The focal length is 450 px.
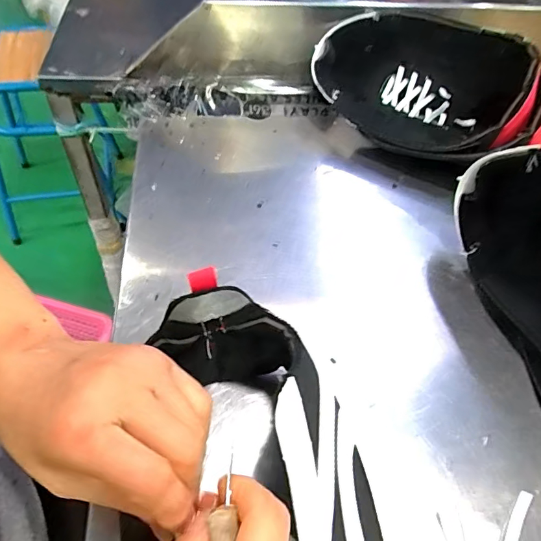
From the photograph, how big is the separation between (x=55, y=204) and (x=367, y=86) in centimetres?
131.6

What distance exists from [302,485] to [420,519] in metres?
0.103

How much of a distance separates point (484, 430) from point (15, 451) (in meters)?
0.290

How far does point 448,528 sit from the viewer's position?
27.4 centimetres

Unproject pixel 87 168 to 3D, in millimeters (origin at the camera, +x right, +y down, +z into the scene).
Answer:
(-274, -153, 669)

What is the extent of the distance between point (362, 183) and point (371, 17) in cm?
19.5

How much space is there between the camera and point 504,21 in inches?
20.87

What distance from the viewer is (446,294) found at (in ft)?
1.281

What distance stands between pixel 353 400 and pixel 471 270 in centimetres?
18.0

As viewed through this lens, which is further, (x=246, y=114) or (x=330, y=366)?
(x=246, y=114)

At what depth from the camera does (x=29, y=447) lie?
7.89 inches

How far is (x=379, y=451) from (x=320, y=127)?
390mm

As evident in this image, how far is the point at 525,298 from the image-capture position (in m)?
0.367

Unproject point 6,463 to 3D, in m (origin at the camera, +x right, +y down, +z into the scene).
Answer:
(-0.192, 0.140, 0.329)

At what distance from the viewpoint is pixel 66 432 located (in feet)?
0.611

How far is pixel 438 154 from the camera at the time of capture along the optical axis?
463 mm

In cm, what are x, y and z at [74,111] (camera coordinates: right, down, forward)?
(-25.9, -21.0, 58.8)

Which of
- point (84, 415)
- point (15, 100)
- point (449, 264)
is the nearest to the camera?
point (84, 415)

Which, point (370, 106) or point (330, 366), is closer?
point (330, 366)

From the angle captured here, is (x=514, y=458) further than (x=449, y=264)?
No

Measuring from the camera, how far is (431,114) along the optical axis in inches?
20.23

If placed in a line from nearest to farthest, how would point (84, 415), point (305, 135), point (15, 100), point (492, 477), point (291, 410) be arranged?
1. point (84, 415)
2. point (291, 410)
3. point (492, 477)
4. point (305, 135)
5. point (15, 100)

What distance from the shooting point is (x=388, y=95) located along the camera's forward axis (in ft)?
1.683
